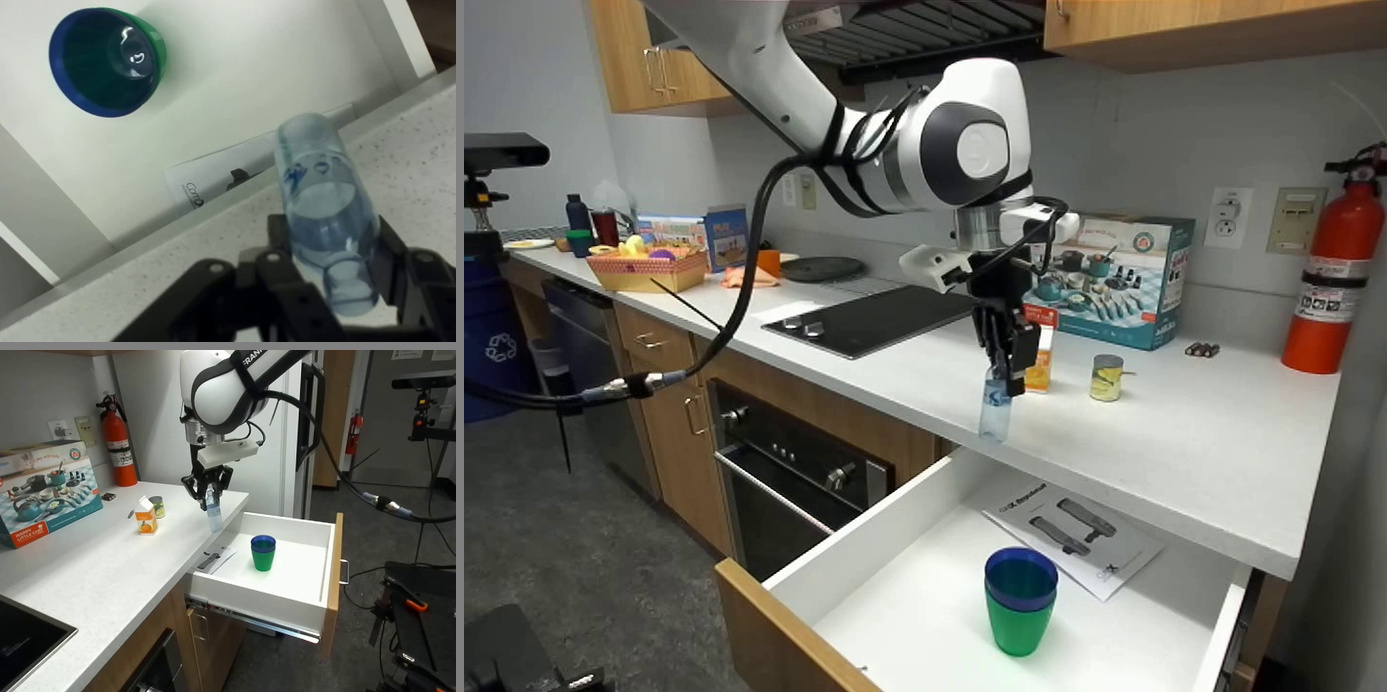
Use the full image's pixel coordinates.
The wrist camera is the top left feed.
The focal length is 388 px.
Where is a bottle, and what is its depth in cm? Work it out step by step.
Position in the image: (321, 185)
Edge pixels: (288, 223), (373, 206)
Size in the image = √((373 − 288)² + (223 − 206)²) = 87 px
Physical size ≈ 3.5 cm
Depth = focal length × physical size / size in the image = 388 × 3.5 / 87 = 15.6 cm
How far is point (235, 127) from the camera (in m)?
0.401
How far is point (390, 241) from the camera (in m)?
0.139
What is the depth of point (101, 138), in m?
0.419
